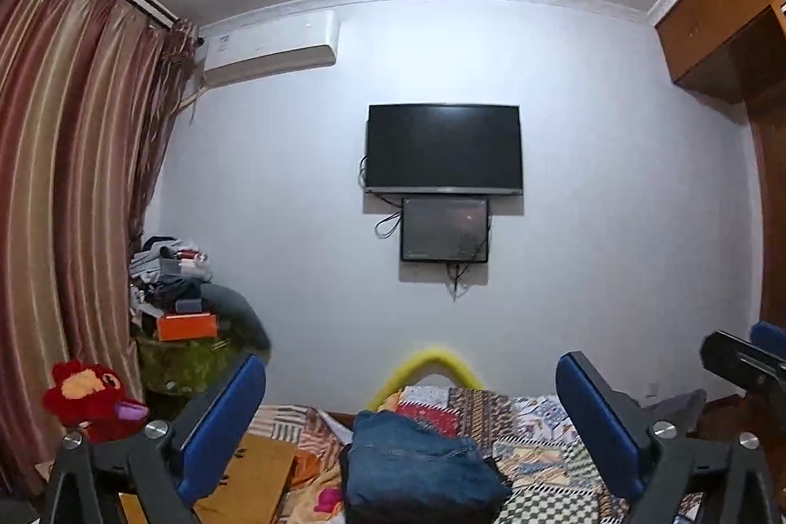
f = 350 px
depth of the patchwork bedspread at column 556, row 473 21.1 inches
Whats the length of the TV at column 420, row 149 27.9 inches
